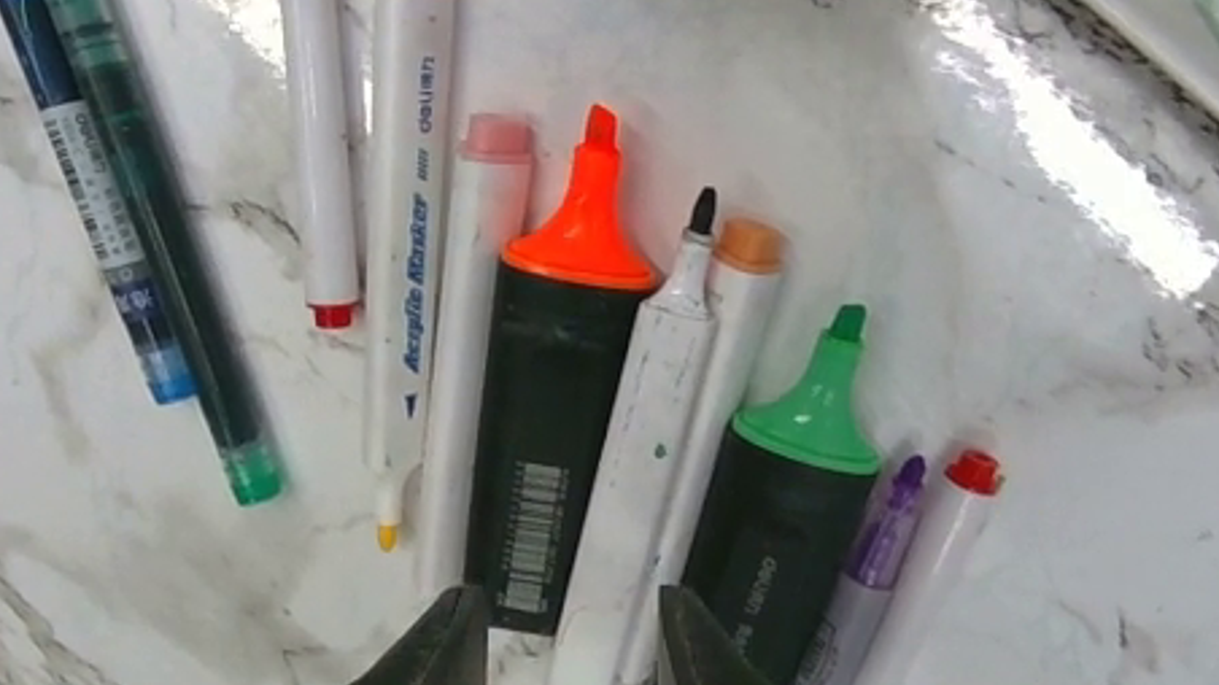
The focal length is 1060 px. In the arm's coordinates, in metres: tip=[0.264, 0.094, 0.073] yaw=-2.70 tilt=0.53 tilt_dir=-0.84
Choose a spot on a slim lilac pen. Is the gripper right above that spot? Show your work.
Slim lilac pen: at (837, 653)
Going straight down, the gripper lands at: (622, 492)
Error right in the picture ≈ 0.041 m
Error up in the picture ≈ -0.036 m
Picture right, in the arm's axes = (cos(yaw), sin(yaw)) = (cos(-2.70), sin(-2.70)) = (-0.904, -0.427)
Picture up, in the arm's axes = (-sin(yaw), cos(yaw)) = (0.427, -0.904)
Move = error right × picture right + error up × picture up = 0.041 × (-0.904, -0.427) + (-0.036) × (0.427, -0.904) = (-0.052, 0.015) m
Target = tip + move = (0.264, 0.094) + (-0.052, 0.015) = (0.212, 0.109) m
Length of the move = √((-0.052)² + 0.015²) = 0.054 m
Lined up (within 0.02 m)? 0.054 ≥ 0.02, so no
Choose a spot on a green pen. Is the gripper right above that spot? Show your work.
Green pen: at (106, 74)
Going straight down, the gripper lands at: (622, 492)
Error right in the picture ≈ -0.093 m
Error up in the picture ≈ 0.072 m
Picture right, in the arm's axes = (cos(yaw), sin(yaw)) = (cos(-2.70), sin(-2.70)) = (-0.904, -0.427)
Picture up, in the arm's axes = (-sin(yaw), cos(yaw)) = (0.427, -0.904)
Move = error right × picture right + error up × picture up = -0.093 × (-0.904, -0.427) + 0.072 × (0.427, -0.904) = (0.115, -0.025) m
Target = tip + move = (0.264, 0.094) + (0.115, -0.025) = (0.379, 0.069) m
Length of the move = √(0.115² + (-0.025)²) = 0.118 m
Lined up (within 0.02 m)? 0.118 ≥ 0.02, so no
